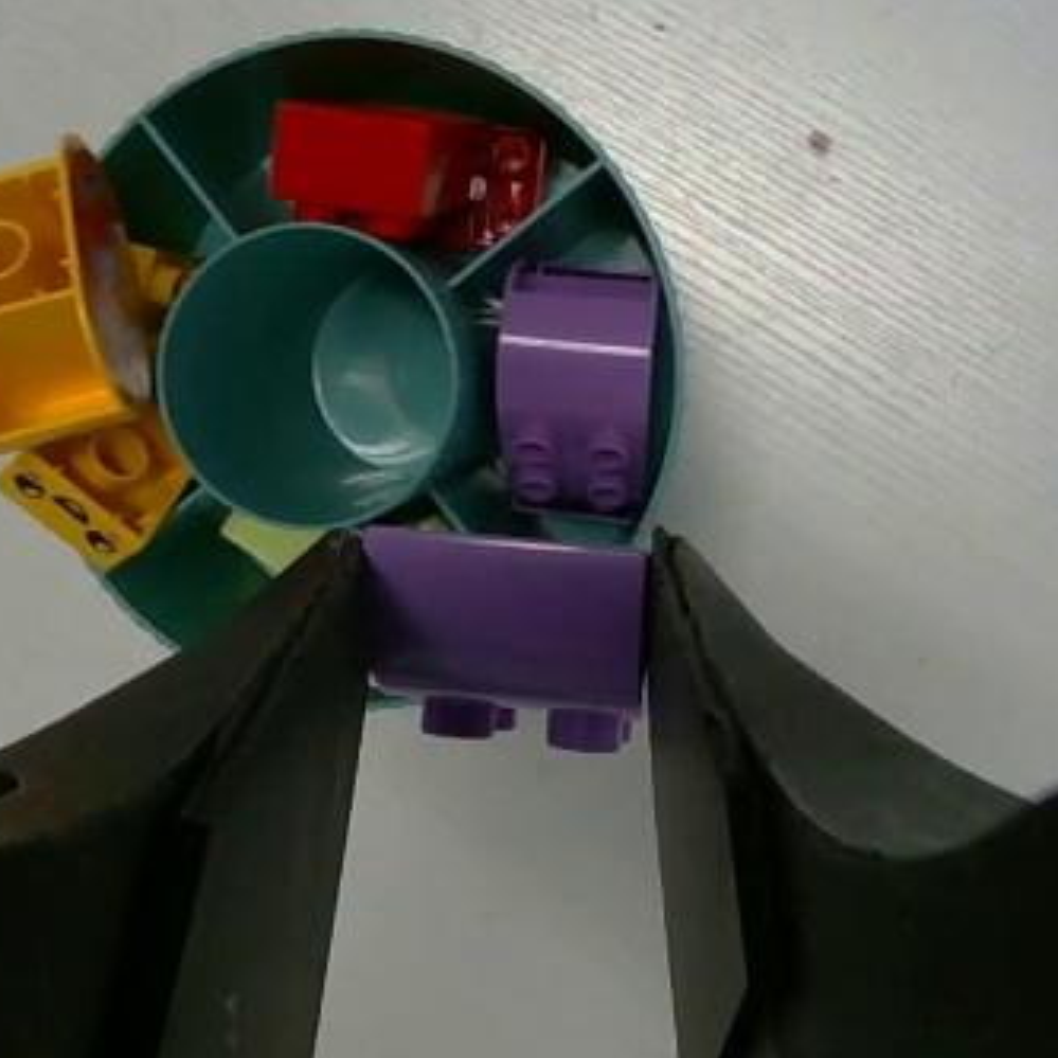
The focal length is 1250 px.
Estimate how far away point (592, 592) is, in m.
0.14
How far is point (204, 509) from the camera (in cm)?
28.7
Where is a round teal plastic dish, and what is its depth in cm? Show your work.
Position in the image: (262, 395)
Edge pixels: (161, 357), (657, 246)
Size in pixels = √((657 − 161)² + (357 − 246)²) = 508 px
Actual size ≈ 10.9 cm
Distance = focal length × actual size / size in pixels = 1250 × 10.9 / 508 = 26.8 cm
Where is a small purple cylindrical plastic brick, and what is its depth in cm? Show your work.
Position in the image: (579, 332)
Edge pixels: (565, 506), (582, 272)
Size in pixels = √((582 − 565)² + (506 − 272)²) = 235 px
Actual size ≈ 5.1 cm
Distance = focal length × actual size / size in pixels = 1250 × 5.1 / 235 = 27.1 cm
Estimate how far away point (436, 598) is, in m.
0.14
